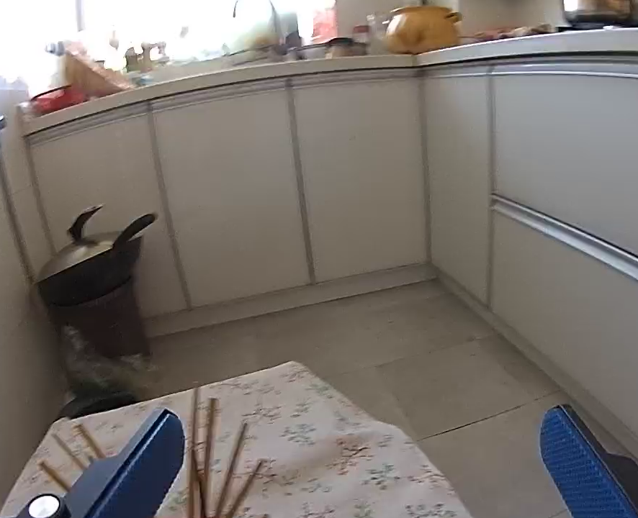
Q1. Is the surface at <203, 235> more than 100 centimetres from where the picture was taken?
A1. yep

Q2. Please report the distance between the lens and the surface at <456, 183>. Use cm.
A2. The camera is 120.9 centimetres from the surface at <456, 183>.

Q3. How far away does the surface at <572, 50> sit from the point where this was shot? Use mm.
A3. The surface at <572, 50> sits about 613 millimetres away.

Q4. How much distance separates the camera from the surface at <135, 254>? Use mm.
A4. Depth: 1079 millimetres.

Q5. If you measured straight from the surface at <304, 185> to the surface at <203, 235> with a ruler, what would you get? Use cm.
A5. My estimate is 34.1 centimetres.

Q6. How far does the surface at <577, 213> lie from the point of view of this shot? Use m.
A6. Approximately 0.732 metres.

